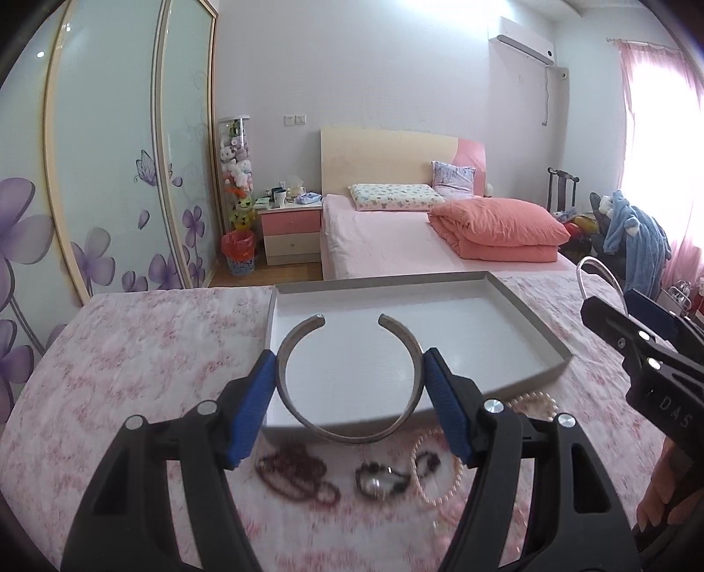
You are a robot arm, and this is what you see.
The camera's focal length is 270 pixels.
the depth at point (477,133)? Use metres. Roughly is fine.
About 1.99m.
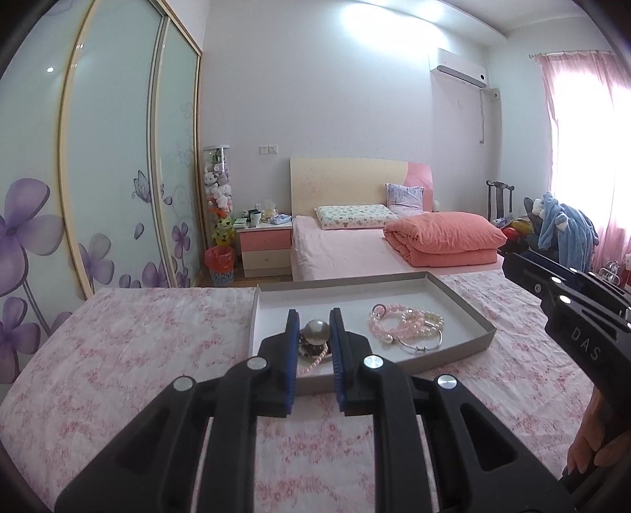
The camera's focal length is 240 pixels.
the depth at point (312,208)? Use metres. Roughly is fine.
About 2.21m.
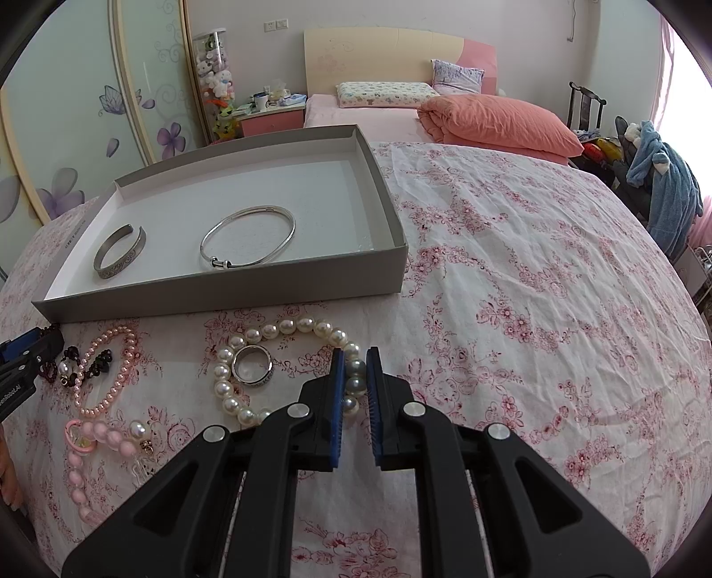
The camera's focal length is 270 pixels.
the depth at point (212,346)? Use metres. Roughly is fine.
About 0.13m.
